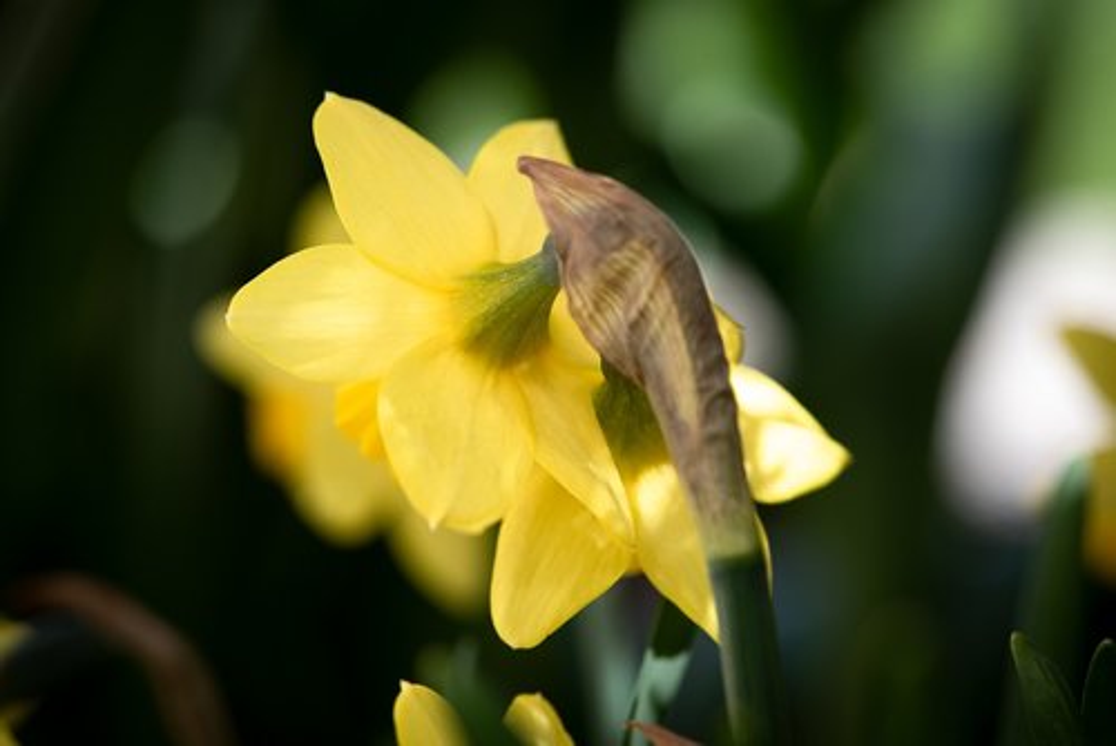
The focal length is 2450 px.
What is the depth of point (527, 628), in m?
0.291
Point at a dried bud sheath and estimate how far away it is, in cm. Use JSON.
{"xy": [655, 336], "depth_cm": 27.0}
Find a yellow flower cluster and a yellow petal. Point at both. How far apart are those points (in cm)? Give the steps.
Yellow flower cluster: at (496, 374), depth ≈ 29.8 cm
Yellow petal: at (331, 316), depth ≈ 29.5 cm
Difference in the image plane ≈ 2.1 cm
Depth difference = 29.8 − 29.5 = 0.3 cm
Distance = √(difference in the image plane² + depth difference²) = √(2.1² + 0.3²) = 2.1 cm
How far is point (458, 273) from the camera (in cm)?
30.6
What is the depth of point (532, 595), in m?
0.292
